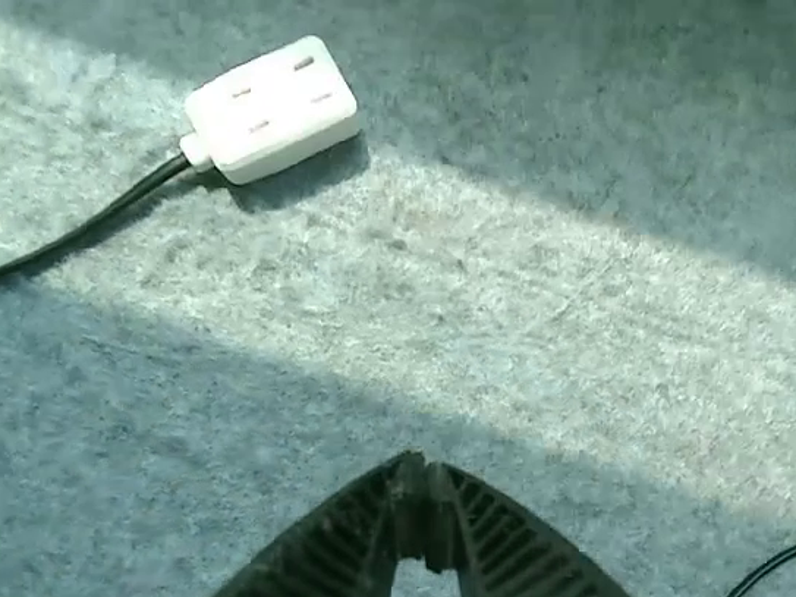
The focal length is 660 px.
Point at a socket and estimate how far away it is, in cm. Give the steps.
Position in the image: (273, 104)
Edge pixels: (184, 155), (343, 78)
Span in pixels = sqrt((343 - 184)^2 + (155 - 78)^2) = 177 px
Real span ≈ 5.7 cm
Depth = focal length * real span / span in pixels = 660 * 5.7 / 177 = 21.3 cm
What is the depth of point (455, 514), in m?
0.107
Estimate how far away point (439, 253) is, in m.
0.234
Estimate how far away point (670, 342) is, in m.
0.244
